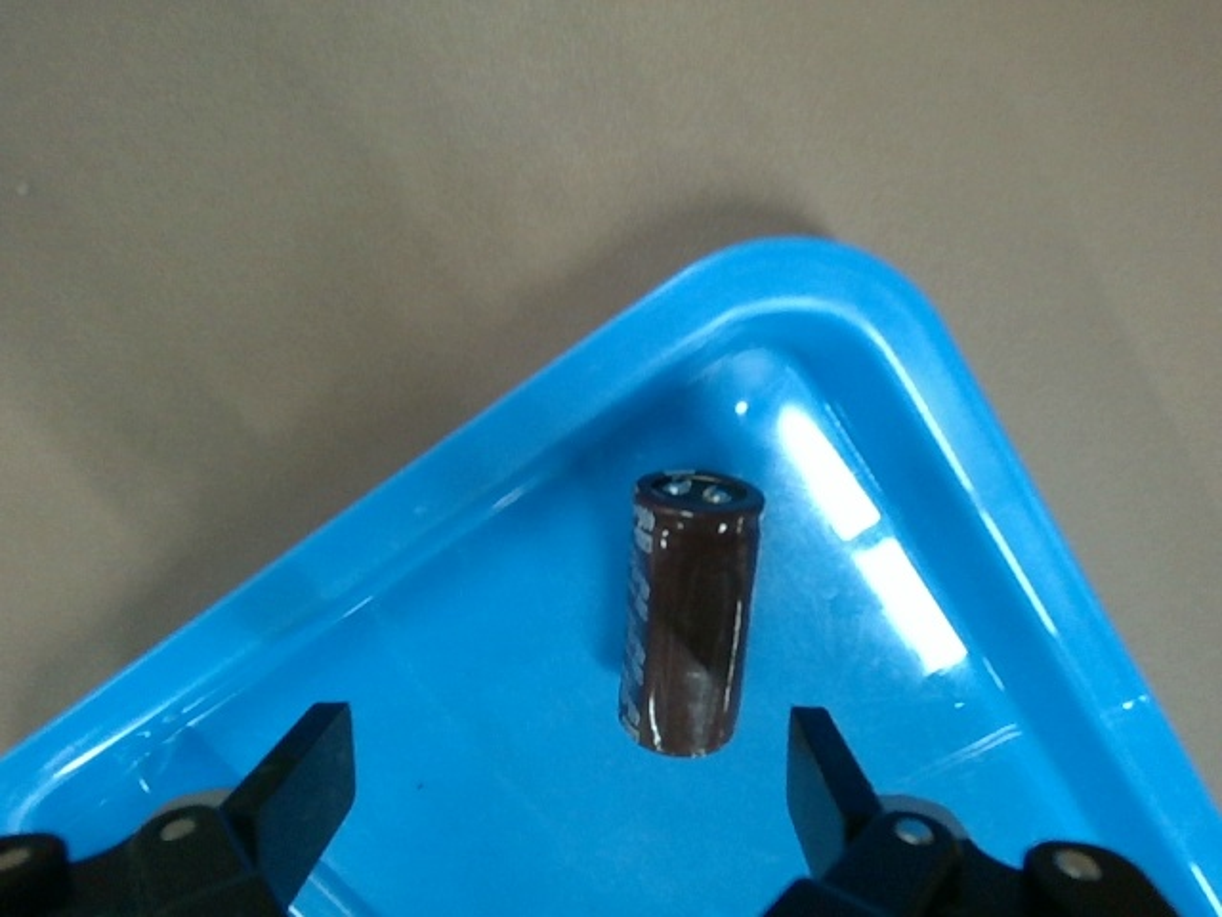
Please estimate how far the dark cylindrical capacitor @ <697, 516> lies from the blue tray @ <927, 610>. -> Roughly 0.079 meters in a straight line.
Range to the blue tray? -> 0.191 meters or so.
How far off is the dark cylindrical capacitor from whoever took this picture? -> About 0.152 meters.
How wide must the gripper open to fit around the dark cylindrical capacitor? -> I'd put it at 0.026 meters.
